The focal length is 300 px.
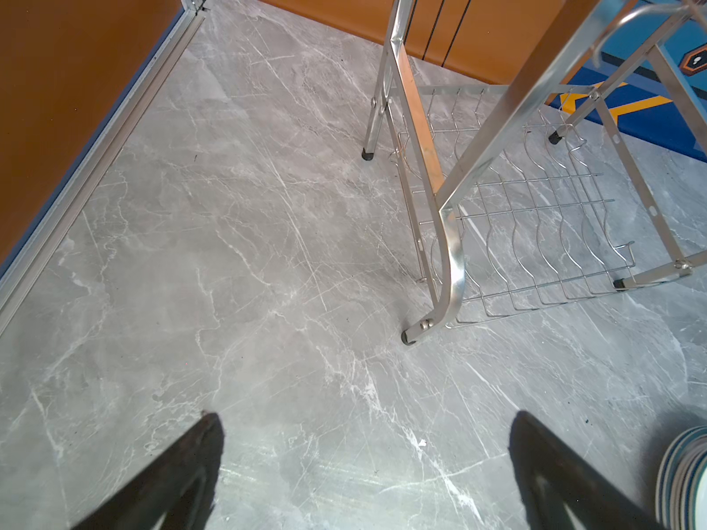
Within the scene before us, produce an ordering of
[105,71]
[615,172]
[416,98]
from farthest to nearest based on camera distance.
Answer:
[615,172] → [105,71] → [416,98]

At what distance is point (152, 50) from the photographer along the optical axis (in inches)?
16.89

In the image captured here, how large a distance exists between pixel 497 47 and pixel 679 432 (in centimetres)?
54.4

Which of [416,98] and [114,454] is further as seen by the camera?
[114,454]

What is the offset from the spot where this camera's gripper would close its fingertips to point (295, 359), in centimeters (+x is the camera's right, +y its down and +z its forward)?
(-6.2, 4.0, 21.1)

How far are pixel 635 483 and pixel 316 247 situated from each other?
42.3 cm

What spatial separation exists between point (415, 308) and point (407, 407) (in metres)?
0.097

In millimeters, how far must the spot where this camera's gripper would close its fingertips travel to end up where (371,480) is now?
230

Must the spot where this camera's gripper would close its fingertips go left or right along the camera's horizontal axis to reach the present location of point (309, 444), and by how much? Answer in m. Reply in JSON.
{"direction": "left", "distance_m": 0.044}

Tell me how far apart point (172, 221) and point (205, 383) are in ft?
0.544

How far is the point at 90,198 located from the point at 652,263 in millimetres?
719

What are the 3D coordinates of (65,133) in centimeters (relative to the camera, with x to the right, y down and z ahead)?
(-32.0, -13.8, 34.7)

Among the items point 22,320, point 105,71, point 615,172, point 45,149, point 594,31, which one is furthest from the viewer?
point 615,172

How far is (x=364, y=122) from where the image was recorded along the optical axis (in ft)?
1.357

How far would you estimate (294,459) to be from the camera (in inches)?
10.96

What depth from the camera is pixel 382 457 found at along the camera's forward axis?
0.938 feet

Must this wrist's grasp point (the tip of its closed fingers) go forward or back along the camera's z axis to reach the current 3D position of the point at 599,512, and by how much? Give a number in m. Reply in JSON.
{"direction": "back", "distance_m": 0.034}

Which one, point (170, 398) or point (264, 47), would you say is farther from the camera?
point (264, 47)

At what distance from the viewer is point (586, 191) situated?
432 millimetres

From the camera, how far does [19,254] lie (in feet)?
1.013

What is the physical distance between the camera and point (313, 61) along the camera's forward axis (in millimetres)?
437

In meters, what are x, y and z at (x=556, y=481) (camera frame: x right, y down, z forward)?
(0.052, 0.051, 0.074)

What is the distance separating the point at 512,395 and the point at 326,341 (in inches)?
8.36

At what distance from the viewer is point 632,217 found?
42.8 centimetres

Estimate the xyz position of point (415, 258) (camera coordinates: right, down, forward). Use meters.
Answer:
(0.076, -0.008, 0.358)

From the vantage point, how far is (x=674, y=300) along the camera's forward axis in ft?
1.282
